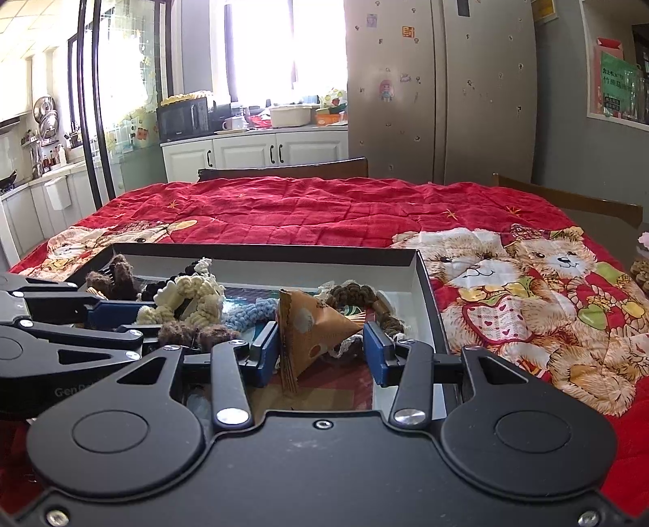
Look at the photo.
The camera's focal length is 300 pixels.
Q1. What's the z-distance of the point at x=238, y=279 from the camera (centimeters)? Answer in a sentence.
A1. The depth of the point at x=238, y=279 is 26.0 cm.

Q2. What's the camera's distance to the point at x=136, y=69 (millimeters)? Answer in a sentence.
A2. The distance from the camera to the point at x=136, y=69 is 1573 mm.

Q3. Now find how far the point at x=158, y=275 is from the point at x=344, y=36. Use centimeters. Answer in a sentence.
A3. Going straight from the point at x=344, y=36 to the point at x=158, y=275 covers 127.7 cm.

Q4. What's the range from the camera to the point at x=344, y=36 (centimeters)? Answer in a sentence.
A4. From the lens, the point at x=344, y=36 is about 106.0 cm away.

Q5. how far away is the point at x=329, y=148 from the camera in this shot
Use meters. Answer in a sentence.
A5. Relative to the camera, the point at x=329, y=148 sits at a depth of 1.656 m.

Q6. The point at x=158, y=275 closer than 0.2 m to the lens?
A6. No

